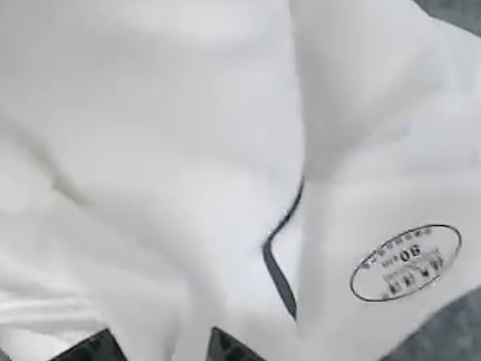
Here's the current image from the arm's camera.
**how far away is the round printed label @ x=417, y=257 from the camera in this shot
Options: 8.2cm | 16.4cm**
16.4cm

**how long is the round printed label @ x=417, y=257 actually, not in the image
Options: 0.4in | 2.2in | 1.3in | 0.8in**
1.3in

